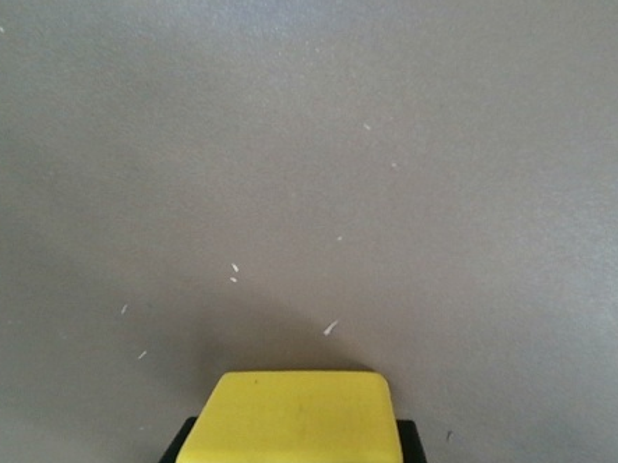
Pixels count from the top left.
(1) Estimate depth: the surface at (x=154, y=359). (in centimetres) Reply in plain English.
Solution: From the lens, the surface at (x=154, y=359) is about 16.1 cm away.
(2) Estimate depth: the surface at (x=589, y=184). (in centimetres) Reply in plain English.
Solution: From the lens, the surface at (x=589, y=184) is about 14.9 cm away.
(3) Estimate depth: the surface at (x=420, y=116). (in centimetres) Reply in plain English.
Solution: From the lens, the surface at (x=420, y=116) is about 14.9 cm away.
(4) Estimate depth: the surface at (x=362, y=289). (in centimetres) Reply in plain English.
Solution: From the lens, the surface at (x=362, y=289) is about 15.6 cm away.
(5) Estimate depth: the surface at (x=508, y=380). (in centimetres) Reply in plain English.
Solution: From the lens, the surface at (x=508, y=380) is about 15.7 cm away.
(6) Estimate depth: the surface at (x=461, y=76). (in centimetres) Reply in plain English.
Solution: From the lens, the surface at (x=461, y=76) is about 14.7 cm away.
